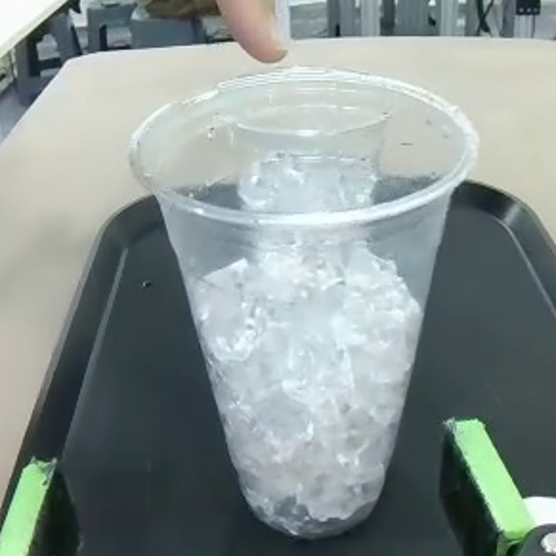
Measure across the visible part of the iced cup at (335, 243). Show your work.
Real size ≈ 12.0 cm
Opposite edges: (277, 71), (397, 426)
Size in the image = √((397 - 277)² + (426 - 71)²) = 375 px
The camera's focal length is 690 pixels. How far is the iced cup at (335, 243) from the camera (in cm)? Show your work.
Distance = focal length × real size / size in the image = 690 × 12.0 / 375 = 22.1 cm
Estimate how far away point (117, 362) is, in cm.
33.5
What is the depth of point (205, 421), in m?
0.298
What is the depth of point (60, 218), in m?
0.463
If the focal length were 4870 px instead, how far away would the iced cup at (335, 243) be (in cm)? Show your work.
Distance = focal length × real size / size in the image = 4870 × 12.0 / 375 = 155.8 cm
